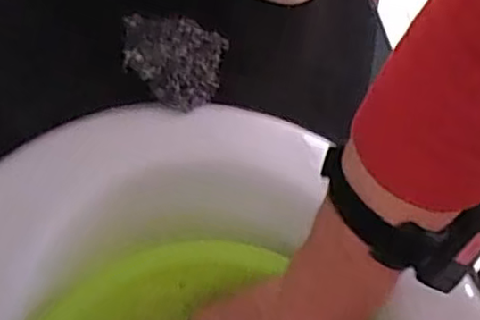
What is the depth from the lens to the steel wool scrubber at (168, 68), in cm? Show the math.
Edge pixels: (123, 49), (227, 49)
Real size across the view ≈ 8.1 cm
Size in the image = 227 − 123 = 104 px
Focal length ≈ 660 px
Distance from the camera = focal length × real size ÷ size in the image = 660 × 8.1 ÷ 104 = 51.4 cm
